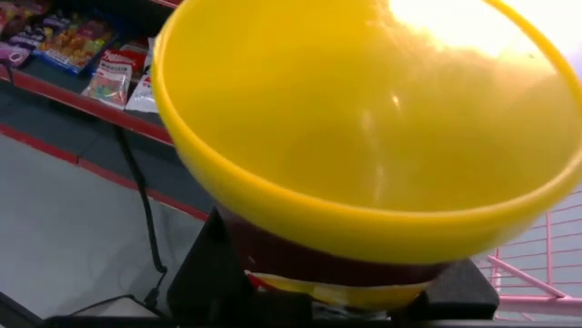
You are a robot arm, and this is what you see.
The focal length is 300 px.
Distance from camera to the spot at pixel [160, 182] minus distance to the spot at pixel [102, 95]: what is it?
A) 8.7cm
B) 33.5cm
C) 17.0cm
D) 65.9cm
B
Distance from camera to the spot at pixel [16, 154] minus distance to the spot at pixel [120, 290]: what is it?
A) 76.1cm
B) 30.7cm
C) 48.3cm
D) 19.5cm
D
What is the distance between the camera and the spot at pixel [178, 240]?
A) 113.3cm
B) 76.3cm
A
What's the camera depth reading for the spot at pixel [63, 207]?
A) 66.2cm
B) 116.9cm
B
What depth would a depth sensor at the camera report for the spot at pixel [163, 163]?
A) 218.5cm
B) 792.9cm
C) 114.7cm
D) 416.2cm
C
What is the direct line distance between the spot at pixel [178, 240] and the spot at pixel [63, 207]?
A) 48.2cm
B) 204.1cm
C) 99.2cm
A
